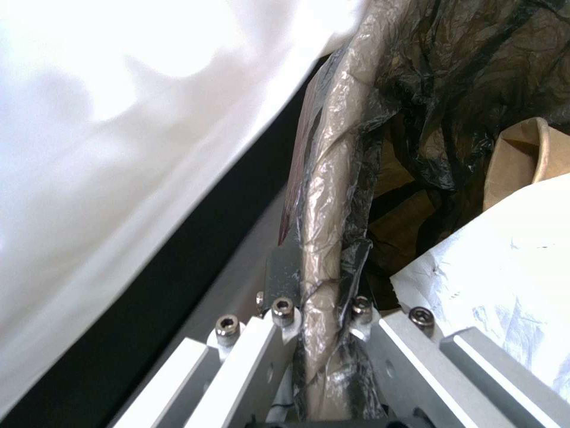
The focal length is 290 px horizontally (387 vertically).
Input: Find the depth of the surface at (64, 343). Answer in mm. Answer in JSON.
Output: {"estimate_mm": 204}
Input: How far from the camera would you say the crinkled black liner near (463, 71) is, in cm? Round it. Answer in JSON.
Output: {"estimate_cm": 18}
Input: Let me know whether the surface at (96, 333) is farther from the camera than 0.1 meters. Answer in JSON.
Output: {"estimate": true}
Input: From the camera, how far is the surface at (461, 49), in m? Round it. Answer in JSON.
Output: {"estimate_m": 0.17}
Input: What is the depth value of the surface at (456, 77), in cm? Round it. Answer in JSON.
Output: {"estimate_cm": 19}
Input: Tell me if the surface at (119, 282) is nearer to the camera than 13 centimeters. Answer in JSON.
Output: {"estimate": false}
